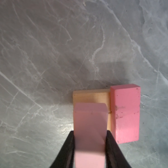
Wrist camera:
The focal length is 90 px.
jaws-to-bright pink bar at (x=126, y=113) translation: Right 4 centimeters / up 1 centimeter / forward 1 centimeter.
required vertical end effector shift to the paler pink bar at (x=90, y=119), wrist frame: Up 3 centimeters.
